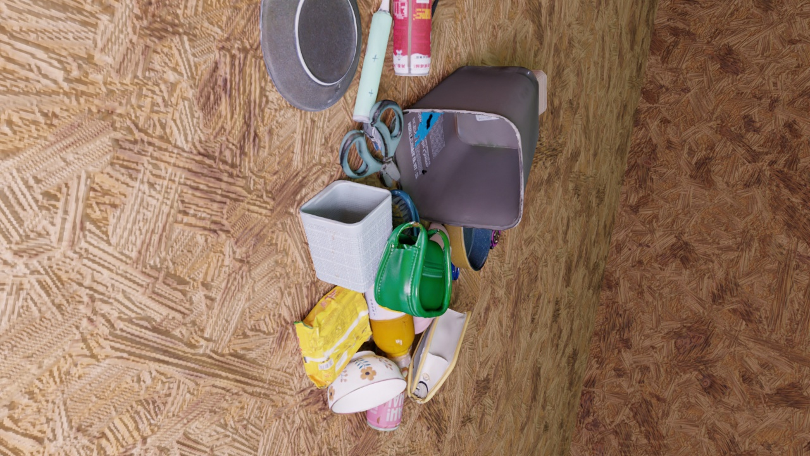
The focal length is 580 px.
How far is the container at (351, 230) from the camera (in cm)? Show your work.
Edge pixels: (347, 180), (347, 288)
True size: about 13.9 cm
Size in the image = 288 - 180 = 108 px
Depth = focal length * true size / size in the image = 580 * 13.9 / 108 = 74.6 cm
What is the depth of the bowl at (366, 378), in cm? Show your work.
Edge pixels: (327, 388), (405, 388)
True size: about 11.3 cm
Size in the image = 405 - 327 = 78 px
Depth = focal length * true size / size in the image = 580 * 11.3 / 78 = 84.0 cm
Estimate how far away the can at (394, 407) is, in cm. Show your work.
Edge pixels: (394, 357), (381, 431)
True size: about 12.0 cm
Size in the image = sqrt((394 - 381)^2 + (431 - 357)^2) = 75 px
Depth = focal length * true size / size in the image = 580 * 12.0 / 75 = 92.8 cm
